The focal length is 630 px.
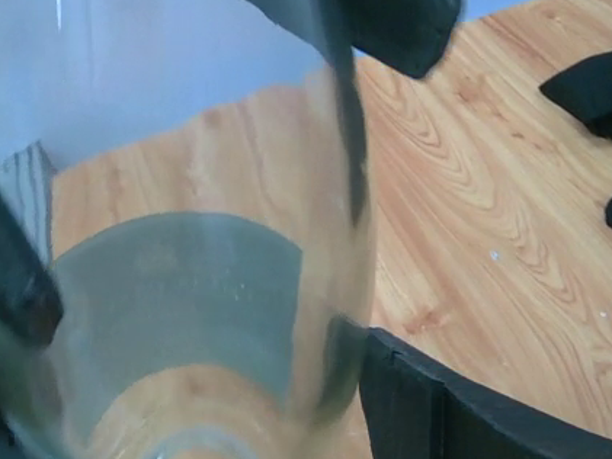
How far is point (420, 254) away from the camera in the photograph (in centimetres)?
51.8

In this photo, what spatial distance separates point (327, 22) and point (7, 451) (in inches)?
17.19

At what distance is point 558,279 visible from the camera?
1.611 feet

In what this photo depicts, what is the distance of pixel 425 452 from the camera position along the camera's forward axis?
0.108 metres

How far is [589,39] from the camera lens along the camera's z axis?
0.663m

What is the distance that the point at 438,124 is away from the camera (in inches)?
24.12

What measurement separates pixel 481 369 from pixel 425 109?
0.908 ft

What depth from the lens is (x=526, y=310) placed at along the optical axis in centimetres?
47.7

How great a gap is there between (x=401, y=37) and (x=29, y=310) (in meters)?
0.070

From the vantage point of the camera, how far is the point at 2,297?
0.061 metres

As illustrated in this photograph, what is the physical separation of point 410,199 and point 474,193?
5.1 centimetres

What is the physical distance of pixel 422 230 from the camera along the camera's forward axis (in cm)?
53.4

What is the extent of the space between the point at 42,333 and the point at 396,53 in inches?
2.78

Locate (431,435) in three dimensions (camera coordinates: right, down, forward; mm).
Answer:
(20, 34, 105)

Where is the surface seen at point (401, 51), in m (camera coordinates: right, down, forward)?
(0.015, -0.028, 0.104)

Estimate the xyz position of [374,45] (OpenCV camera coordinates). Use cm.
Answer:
(1.1, -3.0, 10.7)

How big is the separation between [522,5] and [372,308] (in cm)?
40.9

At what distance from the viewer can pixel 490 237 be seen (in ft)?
1.714
